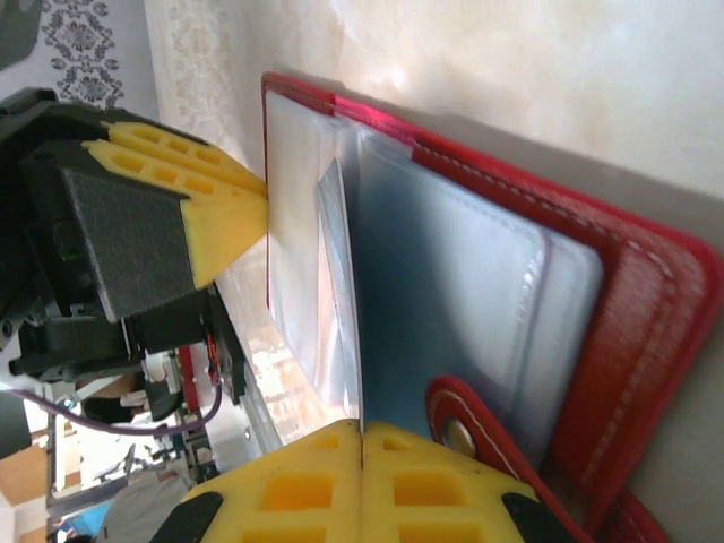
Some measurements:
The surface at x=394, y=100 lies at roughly 10.2 cm from the camera.
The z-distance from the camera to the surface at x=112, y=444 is 350.7 cm.
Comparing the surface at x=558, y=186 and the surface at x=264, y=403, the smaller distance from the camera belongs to the surface at x=558, y=186.
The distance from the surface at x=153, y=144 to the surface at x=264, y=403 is 20.3 cm.
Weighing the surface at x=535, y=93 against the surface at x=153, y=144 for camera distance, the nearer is the surface at x=535, y=93.
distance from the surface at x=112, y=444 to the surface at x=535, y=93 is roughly 421.1 cm
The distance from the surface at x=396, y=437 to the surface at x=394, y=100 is 7.3 cm.
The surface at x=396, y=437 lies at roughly 8.2 cm from the camera.
